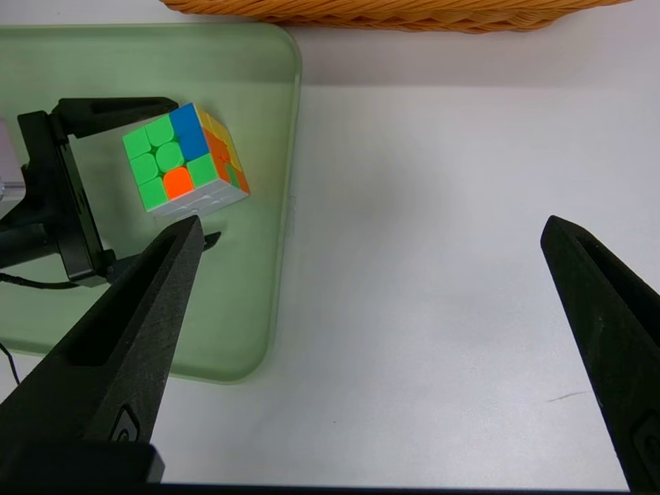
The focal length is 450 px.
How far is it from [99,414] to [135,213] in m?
0.31

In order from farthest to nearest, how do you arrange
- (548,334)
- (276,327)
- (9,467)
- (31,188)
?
(276,327) > (548,334) > (31,188) > (9,467)

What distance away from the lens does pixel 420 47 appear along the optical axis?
1.067ft

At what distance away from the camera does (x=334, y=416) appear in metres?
0.31

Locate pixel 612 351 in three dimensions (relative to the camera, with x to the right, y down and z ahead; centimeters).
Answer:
(5.5, 2.0, 8.5)

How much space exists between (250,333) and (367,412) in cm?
10.0

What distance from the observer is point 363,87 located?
0.33m

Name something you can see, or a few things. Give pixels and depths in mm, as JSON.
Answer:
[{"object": "multicoloured puzzle cube", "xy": [183, 159], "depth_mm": 285}]

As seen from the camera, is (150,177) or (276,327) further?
(276,327)

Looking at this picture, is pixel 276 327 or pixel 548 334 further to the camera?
pixel 276 327

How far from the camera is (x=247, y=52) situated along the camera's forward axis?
1.137 ft

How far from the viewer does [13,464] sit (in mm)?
54

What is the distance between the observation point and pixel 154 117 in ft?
1.10

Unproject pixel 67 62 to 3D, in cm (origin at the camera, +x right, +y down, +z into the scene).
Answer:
(-22.2, -15.6, 37.5)

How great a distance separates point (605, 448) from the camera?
28.0cm

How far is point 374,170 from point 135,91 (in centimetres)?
20.6

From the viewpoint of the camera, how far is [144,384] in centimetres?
8.3

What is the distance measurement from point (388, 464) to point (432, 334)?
9.3 centimetres
